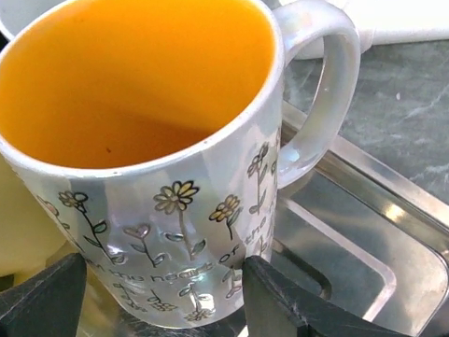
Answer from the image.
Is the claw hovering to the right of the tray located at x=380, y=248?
No

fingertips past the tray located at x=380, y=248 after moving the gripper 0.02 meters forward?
No

